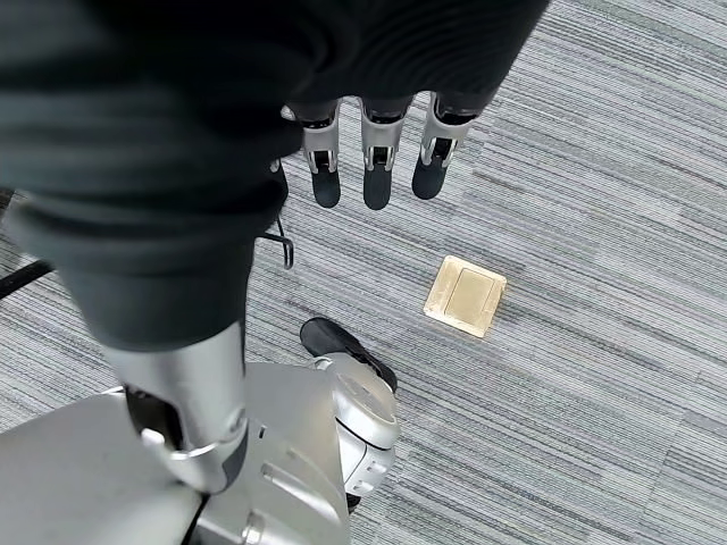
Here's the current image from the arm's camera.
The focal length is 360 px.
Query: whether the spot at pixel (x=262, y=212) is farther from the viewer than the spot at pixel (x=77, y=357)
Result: no
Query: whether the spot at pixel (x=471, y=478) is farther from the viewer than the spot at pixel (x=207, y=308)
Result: yes
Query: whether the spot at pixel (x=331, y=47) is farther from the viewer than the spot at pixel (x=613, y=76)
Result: no
